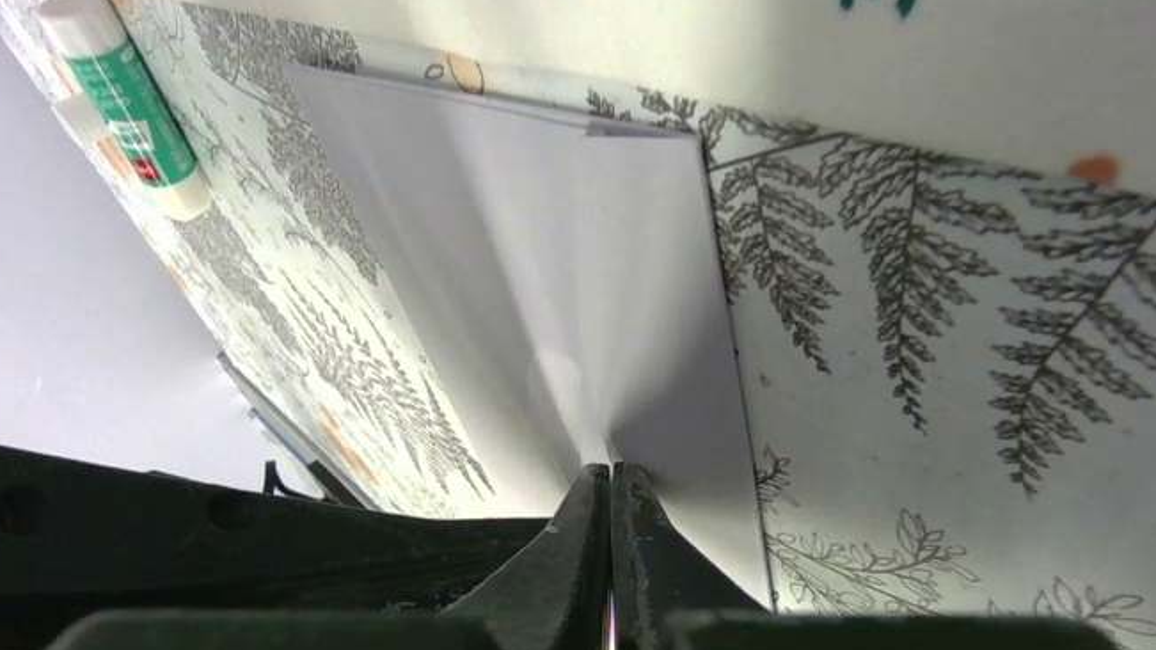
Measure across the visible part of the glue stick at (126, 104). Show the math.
True size ~ 1.9 cm
Opposite edges: (104, 118), (156, 87)
Size in the image = sqrt((156 - 104)**2 + (118 - 87)**2) = 61 px
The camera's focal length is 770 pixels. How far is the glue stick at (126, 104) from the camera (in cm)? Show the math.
Distance = focal length * true size / size in the image = 770 * 1.9 / 61 = 24.0 cm
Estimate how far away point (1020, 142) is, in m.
0.06
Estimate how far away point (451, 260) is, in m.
0.15
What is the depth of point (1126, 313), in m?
0.06
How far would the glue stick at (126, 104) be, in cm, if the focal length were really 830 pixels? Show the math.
Distance = focal length * true size / size in the image = 830 * 1.9 / 61 = 25.9 cm
